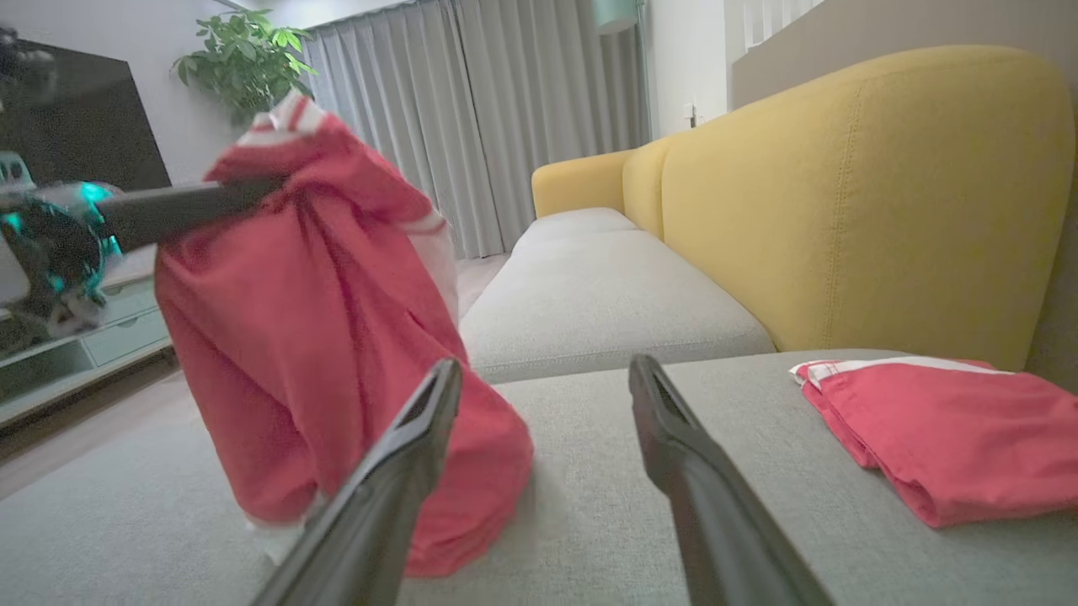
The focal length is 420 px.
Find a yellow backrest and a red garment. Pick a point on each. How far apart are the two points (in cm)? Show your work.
Yellow backrest: at (866, 194), depth ~ 47.9 cm
Red garment: at (312, 326), depth ~ 20.3 cm
Offset across the image ~ 52.4 cm
Depth offset = 47.9 - 20.3 = 27.6 cm
Straight-line distance = sqrt(offset across the image**2 + depth offset**2) = sqrt(52.4**2 + 27.6**2) = 59.2 cm
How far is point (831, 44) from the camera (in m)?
0.930
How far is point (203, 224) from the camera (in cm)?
19.8
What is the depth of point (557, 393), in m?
0.437
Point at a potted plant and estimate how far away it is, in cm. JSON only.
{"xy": [248, 70], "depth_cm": 260.8}
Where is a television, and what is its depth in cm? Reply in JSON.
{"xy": [95, 99], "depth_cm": 189.5}
